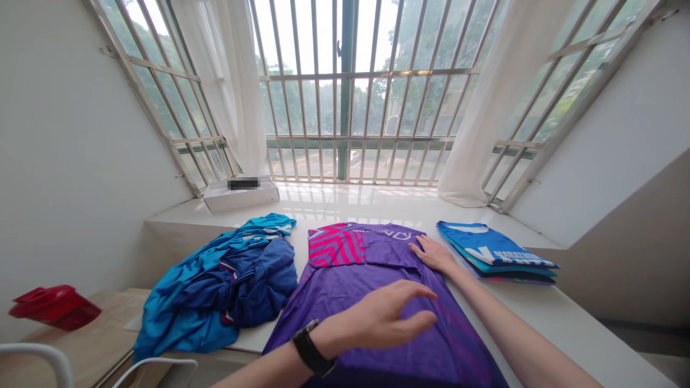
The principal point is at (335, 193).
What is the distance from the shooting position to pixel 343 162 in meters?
1.235

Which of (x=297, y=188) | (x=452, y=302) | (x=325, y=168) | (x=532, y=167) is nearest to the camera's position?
(x=452, y=302)

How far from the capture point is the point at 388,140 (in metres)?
1.071

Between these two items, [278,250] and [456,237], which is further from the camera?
[456,237]

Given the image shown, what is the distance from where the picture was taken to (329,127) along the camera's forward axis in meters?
1.159

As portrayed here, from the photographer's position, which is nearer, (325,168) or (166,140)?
(166,140)

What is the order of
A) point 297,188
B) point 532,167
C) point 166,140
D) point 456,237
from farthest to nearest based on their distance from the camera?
point 297,188, point 166,140, point 532,167, point 456,237

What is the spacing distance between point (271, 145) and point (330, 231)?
3.222 feet

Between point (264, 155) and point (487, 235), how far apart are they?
131.7 centimetres

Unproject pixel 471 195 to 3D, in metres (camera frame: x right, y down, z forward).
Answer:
(0.797, 0.018, 0.980)

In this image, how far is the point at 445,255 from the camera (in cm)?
45.0

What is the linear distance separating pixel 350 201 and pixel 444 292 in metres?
1.059

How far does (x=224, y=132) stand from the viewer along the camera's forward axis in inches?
45.23

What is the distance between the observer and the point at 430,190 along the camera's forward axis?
1.145 m

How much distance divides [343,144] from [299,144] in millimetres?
305

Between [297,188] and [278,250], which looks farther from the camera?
[297,188]

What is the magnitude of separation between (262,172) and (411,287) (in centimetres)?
132.0

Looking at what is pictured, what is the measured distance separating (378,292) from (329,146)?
1.106 metres

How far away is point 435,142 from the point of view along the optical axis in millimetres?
1087

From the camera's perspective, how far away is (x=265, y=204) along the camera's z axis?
3.389 feet

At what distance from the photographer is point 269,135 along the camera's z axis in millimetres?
1119

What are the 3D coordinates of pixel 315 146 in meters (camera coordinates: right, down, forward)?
(-0.139, -0.428, 1.158)

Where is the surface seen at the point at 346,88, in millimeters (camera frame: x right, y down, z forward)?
(58, -791, 955)
